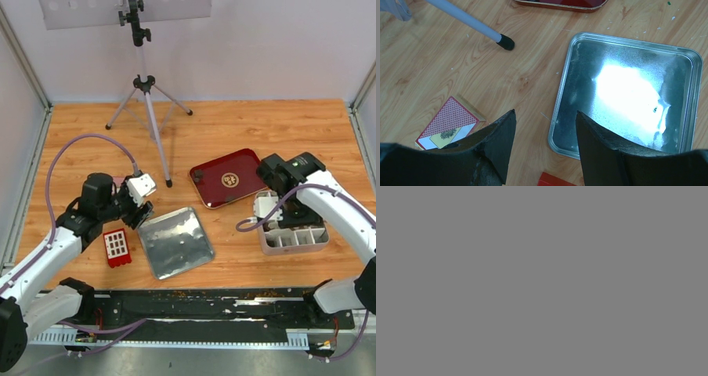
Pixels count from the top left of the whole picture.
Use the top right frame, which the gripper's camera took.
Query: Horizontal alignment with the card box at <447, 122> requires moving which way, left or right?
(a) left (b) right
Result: (a)
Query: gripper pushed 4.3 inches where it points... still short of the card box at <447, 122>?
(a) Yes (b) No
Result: (b)
